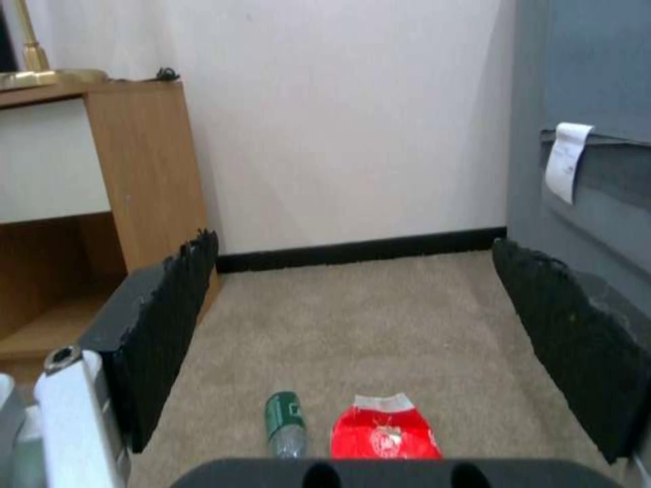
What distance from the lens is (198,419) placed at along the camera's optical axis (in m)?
0.588

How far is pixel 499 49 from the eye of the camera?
2.672ft

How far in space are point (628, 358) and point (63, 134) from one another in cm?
71.8

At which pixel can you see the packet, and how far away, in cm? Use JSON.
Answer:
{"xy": [385, 433], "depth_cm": 47.2}

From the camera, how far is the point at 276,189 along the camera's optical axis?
0.963 meters

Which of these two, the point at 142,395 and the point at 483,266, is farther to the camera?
the point at 483,266

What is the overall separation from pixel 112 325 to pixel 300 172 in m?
0.887

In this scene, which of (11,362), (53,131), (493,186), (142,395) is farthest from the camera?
(493,186)

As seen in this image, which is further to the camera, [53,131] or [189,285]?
[53,131]

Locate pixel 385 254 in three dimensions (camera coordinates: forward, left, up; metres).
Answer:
(0.980, -0.174, -0.020)

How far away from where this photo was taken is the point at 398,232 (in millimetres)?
965

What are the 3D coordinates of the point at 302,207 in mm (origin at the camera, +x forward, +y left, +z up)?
(971, 71, 83)

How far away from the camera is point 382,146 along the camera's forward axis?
90.4 centimetres

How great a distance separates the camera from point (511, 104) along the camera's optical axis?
83.2 cm

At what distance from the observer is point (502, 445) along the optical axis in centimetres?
47.5

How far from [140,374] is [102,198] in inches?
24.60

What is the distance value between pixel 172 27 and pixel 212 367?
2.219 ft

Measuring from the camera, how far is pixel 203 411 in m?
0.601
